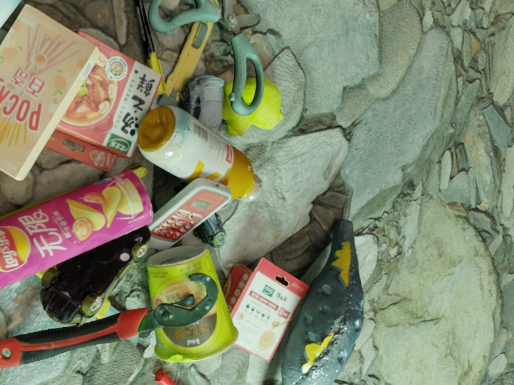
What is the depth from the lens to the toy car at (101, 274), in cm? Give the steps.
Edges: (40, 296), (149, 242)
Real span across the line of sight ~ 14.0 cm
Span in the image = sqrt((149 - 40)**2 + (296 - 242)**2) = 122 px
Focal length ~ 600 px
Distance = focal length * real span / span in the image = 600 * 14.0 / 122 = 68.9 cm
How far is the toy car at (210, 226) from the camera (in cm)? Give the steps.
Edges: (184, 182), (213, 247)
Real span across the line of sight ~ 9.3 cm
Span in the image = sqrt((213 - 184)**2 + (247 - 182)**2) = 71 px
Distance = focal length * real span / span in the image = 600 * 9.3 / 71 = 78.6 cm
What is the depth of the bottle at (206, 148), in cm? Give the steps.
Edges: (142, 120), (257, 196)
Real span across the line of sight ~ 16.4 cm
Span in the image = sqrt((257 - 142)**2 + (196 - 120)**2) = 138 px
Distance = focal length * real span / span in the image = 600 * 16.4 / 138 = 71.3 cm
